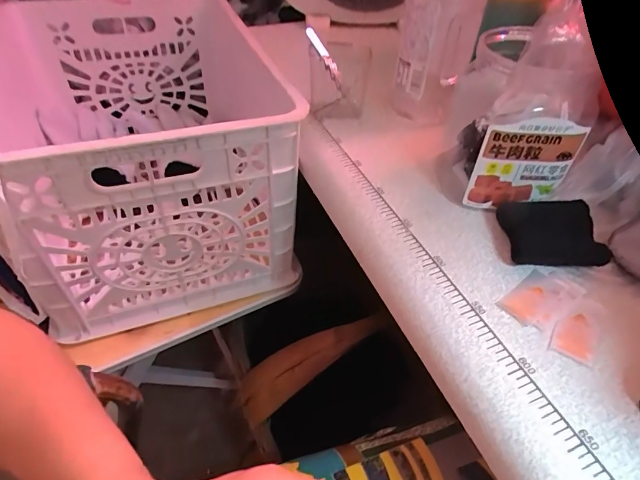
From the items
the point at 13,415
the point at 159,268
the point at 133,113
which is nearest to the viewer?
the point at 13,415

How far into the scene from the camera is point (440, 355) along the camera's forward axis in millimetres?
285

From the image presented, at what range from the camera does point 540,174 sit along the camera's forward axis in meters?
0.337

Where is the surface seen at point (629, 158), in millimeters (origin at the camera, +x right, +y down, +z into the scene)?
(260, -69, 332)

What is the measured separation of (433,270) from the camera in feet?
1.059

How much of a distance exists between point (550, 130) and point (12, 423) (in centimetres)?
40.4

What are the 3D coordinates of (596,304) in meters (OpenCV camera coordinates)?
(0.209, 0.049, 0.298)

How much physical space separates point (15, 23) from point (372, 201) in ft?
1.977

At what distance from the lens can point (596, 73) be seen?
30.1cm

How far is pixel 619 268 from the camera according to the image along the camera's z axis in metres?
0.315

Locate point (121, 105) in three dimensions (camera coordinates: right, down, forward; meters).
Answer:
(-0.379, -0.257, 0.750)

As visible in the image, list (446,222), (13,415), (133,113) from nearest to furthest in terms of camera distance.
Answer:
1. (13,415)
2. (446,222)
3. (133,113)

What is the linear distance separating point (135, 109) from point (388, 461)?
733 mm

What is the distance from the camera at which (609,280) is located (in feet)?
1.032

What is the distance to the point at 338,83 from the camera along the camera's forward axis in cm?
45.7

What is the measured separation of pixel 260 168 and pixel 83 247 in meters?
0.205

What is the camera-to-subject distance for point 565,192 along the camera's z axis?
35.3cm

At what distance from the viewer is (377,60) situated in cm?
45.2

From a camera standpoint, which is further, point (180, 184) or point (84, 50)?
point (84, 50)

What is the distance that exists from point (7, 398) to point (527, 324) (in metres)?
0.334

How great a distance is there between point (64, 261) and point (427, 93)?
0.447 meters

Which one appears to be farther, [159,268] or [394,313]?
[159,268]

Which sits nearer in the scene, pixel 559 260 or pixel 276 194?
pixel 559 260
